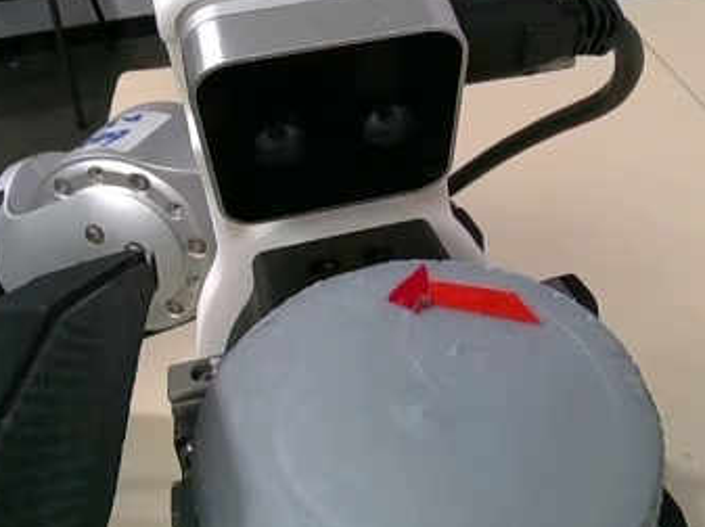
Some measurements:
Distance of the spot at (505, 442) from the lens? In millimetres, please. 74 millimetres
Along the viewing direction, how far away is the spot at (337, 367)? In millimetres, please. 82 millimetres
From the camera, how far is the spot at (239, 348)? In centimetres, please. 9.0 centimetres
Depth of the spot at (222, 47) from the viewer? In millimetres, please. 117 millimetres
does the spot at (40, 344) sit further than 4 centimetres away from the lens yes
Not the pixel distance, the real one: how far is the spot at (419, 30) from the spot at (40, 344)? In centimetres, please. 7.1 centimetres
